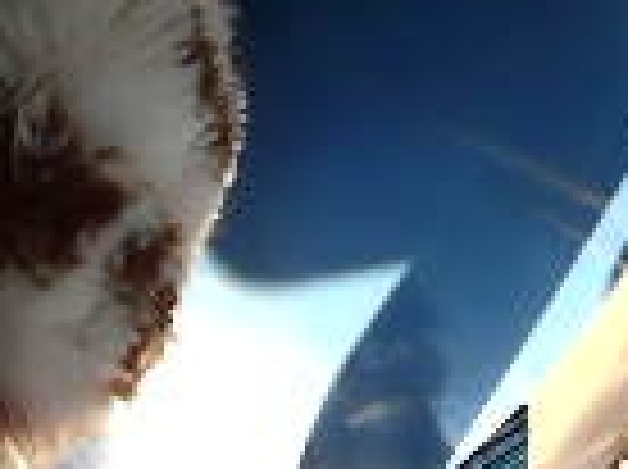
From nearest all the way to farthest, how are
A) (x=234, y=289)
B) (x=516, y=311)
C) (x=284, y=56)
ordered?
1. (x=284, y=56)
2. (x=234, y=289)
3. (x=516, y=311)

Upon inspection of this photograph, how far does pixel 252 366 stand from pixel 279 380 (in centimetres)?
1.2

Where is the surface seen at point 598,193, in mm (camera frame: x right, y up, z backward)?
(119, 17, -112)

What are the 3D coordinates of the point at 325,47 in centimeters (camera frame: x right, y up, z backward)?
(-0.1, 4.5, -8.3)

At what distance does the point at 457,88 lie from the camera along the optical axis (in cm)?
8.9

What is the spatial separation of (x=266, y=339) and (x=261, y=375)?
16 mm

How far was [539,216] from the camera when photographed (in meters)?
0.11

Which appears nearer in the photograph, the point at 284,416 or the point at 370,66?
the point at 370,66

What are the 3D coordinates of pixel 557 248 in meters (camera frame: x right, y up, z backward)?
(0.101, -0.008, -0.122)

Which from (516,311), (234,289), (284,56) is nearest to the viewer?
(284,56)

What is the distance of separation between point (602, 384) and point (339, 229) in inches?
96.65

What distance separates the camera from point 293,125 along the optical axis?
0.298 ft

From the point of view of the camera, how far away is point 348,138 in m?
0.09

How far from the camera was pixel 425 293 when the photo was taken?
4.74 inches

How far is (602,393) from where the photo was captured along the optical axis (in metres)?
1.60

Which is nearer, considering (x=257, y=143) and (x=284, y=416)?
(x=257, y=143)

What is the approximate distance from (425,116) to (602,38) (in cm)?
7.9

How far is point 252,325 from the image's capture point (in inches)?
4.55

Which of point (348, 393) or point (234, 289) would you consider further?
point (348, 393)

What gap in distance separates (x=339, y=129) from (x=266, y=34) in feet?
0.10

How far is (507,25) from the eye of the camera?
81 mm

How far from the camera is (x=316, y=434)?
0.14 meters

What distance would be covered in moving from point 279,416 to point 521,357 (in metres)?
0.12
